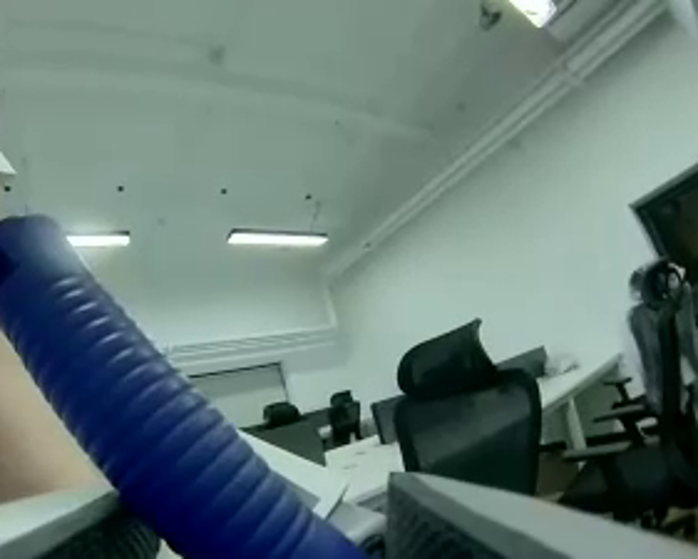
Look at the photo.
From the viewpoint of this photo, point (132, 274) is 412 centimeters away.
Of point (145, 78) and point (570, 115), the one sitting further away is point (570, 115).
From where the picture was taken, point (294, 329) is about 515 centimeters away.
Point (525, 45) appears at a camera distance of 318 centimeters.
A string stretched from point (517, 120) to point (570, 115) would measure 47 centimeters.
